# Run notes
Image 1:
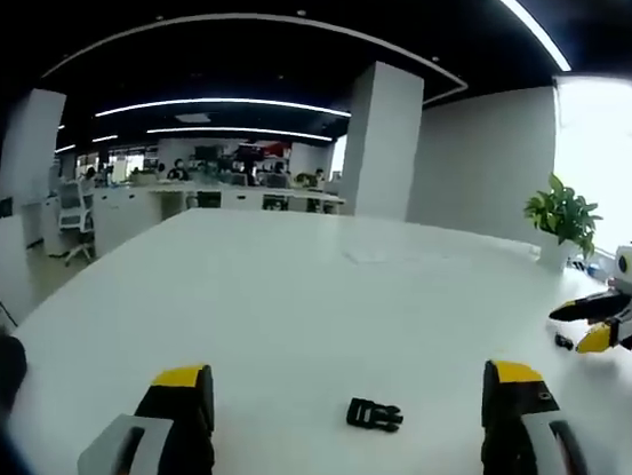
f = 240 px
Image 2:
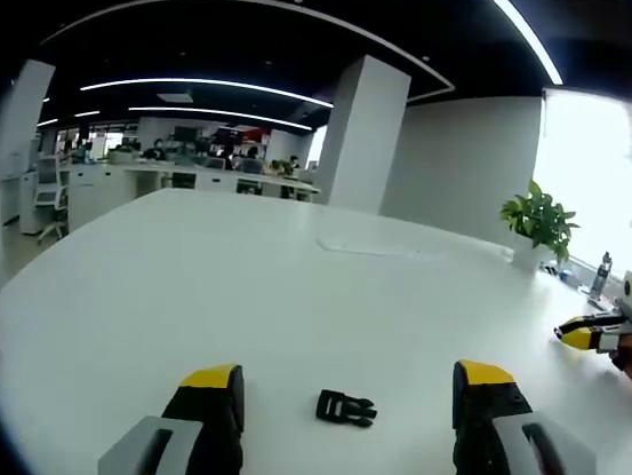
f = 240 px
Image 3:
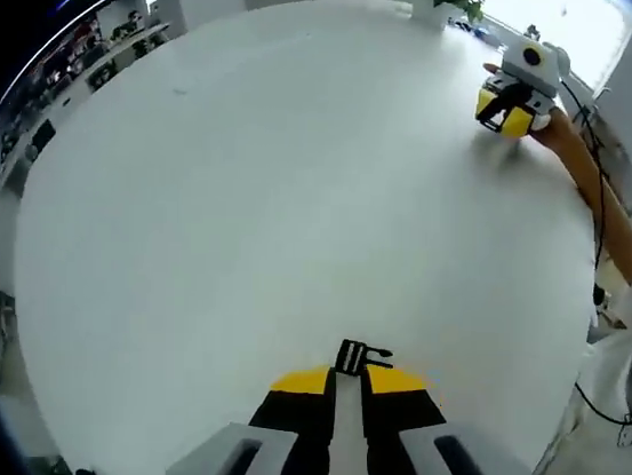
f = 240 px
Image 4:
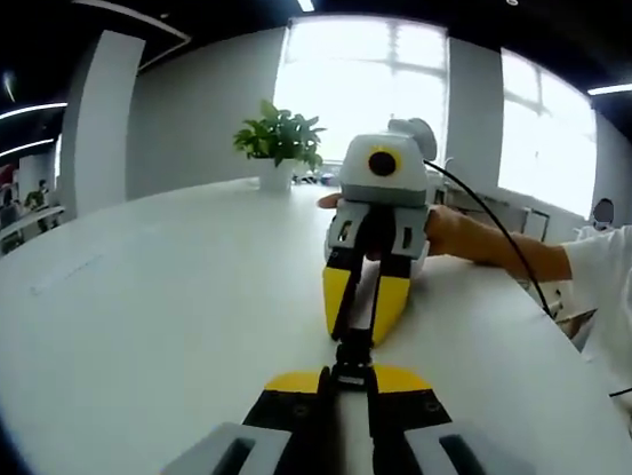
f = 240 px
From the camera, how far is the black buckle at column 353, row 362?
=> It's roughly 115 mm from the lens.
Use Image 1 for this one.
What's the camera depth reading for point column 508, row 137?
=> 1991 mm.
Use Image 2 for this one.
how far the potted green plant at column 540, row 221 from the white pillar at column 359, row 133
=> Looks like 2255 mm.
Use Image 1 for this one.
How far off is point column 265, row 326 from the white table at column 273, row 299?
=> Around 53 mm, point to point.
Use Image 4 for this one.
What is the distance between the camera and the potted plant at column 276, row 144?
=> Roughly 852 mm.
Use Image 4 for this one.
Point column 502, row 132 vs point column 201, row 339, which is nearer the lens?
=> It looks like point column 201, row 339 is nearer.
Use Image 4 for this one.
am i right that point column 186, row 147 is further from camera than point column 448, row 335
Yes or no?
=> yes
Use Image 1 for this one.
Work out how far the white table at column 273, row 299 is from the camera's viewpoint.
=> Close to 247 mm.
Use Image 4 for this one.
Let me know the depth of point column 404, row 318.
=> Looks like 167 mm.
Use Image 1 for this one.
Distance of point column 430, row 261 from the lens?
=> 449 mm, roughly.
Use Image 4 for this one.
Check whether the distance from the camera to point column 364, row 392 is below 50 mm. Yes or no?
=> no
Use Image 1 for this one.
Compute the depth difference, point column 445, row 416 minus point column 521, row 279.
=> I'd say -283 mm.
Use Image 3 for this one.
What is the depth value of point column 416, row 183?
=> That's 177 mm.
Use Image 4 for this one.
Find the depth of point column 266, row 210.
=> Close to 540 mm.
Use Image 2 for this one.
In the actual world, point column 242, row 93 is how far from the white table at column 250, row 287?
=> Close to 5603 mm.
